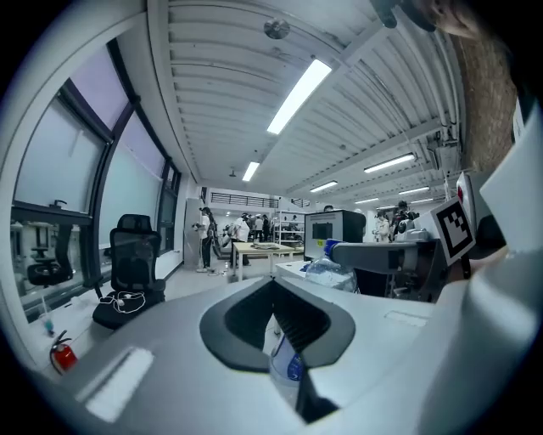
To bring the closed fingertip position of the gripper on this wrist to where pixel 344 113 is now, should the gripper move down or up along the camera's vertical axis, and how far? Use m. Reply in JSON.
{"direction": "up", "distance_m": 1.650}

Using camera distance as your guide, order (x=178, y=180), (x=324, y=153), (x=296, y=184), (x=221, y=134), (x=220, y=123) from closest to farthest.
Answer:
(x=220, y=123) → (x=221, y=134) → (x=324, y=153) → (x=178, y=180) → (x=296, y=184)

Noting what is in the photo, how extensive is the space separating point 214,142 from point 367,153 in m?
3.40

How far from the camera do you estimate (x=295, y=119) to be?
1642 millimetres

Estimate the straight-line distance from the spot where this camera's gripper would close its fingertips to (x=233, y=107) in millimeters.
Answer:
2317

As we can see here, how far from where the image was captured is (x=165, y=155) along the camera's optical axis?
7.111ft

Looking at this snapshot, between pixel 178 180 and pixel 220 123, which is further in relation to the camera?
pixel 178 180

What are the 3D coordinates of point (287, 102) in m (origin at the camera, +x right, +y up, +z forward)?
(0.192, 1.298, 1.184)

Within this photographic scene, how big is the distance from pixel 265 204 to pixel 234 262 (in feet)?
9.94

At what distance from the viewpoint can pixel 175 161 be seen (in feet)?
8.47

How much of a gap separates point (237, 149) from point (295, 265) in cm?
274.3

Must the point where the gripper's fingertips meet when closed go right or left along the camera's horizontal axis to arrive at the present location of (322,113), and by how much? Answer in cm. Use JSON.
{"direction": "right", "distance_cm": 81.1}

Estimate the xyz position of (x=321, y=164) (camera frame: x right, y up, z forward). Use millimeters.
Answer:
(1390, 1396, 3248)

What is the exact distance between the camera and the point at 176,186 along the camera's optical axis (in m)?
3.09

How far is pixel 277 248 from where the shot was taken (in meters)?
2.14

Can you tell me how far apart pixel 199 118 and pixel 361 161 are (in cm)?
347.9

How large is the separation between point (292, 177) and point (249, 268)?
3150mm

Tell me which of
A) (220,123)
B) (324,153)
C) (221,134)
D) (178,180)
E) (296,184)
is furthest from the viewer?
(296,184)

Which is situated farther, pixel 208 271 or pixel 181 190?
pixel 181 190

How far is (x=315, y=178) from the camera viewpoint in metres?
3.96

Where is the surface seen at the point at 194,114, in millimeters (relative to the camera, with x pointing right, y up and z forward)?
(-1253, 1671, 1604)

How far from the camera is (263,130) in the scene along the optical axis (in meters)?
2.12

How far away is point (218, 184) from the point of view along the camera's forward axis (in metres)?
4.61

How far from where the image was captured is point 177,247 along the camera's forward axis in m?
2.96

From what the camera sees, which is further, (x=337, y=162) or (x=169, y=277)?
(x=337, y=162)

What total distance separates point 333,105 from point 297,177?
283.8 centimetres

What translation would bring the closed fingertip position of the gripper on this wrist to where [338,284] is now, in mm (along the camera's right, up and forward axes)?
(66, -22, 10)
